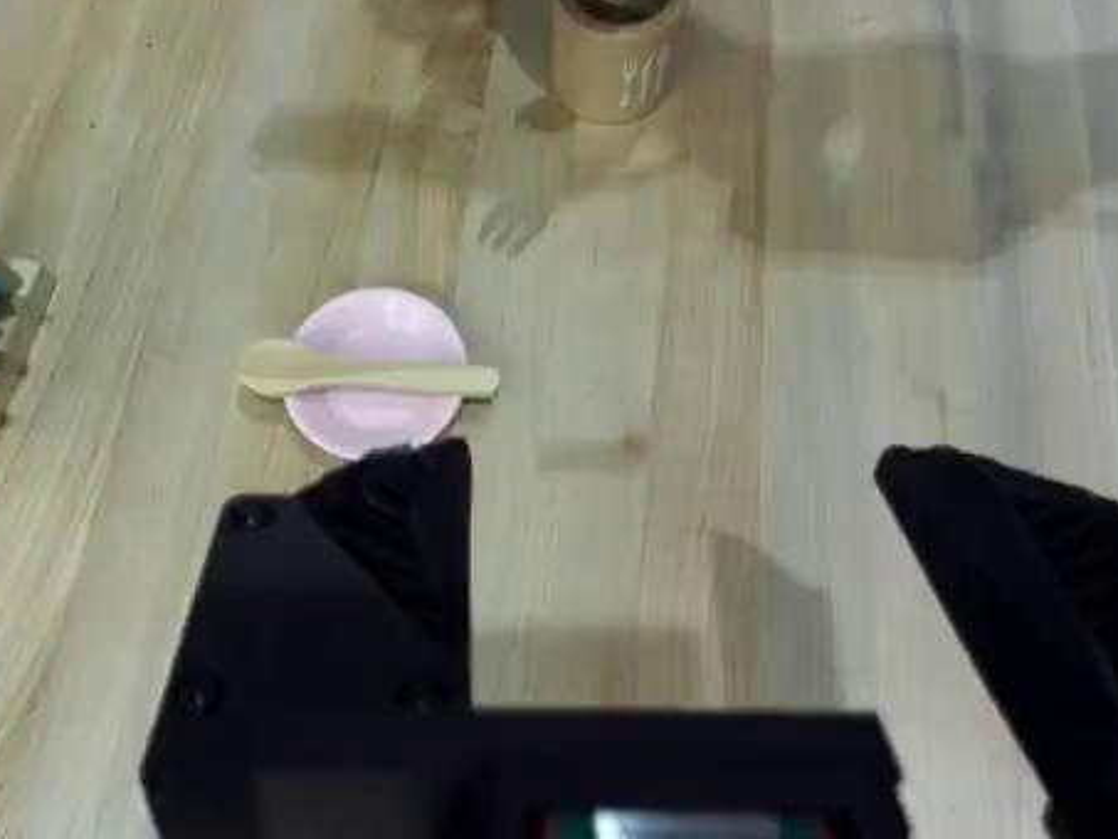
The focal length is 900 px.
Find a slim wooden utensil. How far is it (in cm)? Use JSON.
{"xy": [287, 368], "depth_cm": 37.8}
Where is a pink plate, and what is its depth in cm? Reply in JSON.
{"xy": [378, 322], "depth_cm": 39.5}
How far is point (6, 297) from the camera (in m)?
0.394
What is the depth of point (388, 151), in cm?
43.5
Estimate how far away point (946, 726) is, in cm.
33.4
